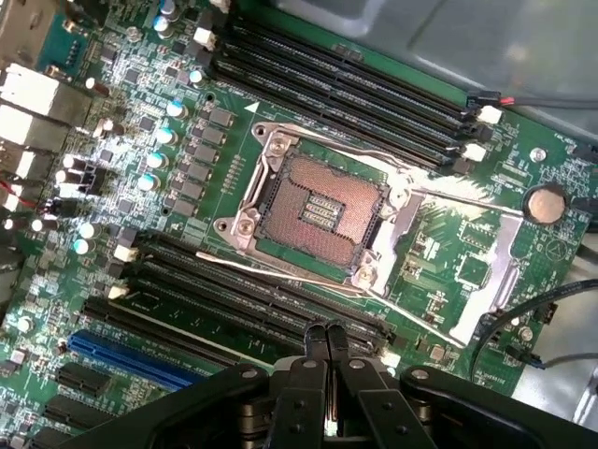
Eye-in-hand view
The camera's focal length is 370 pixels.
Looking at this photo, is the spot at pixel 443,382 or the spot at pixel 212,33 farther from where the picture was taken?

spot at pixel 212,33

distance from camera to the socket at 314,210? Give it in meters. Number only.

0.200

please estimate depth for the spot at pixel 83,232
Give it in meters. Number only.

0.193

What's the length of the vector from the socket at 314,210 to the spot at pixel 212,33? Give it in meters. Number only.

0.102

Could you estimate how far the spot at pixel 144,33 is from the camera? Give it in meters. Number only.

0.195

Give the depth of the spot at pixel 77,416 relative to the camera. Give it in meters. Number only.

0.199

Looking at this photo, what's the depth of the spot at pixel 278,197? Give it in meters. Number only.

0.198

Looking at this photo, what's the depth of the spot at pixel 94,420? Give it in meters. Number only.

0.200

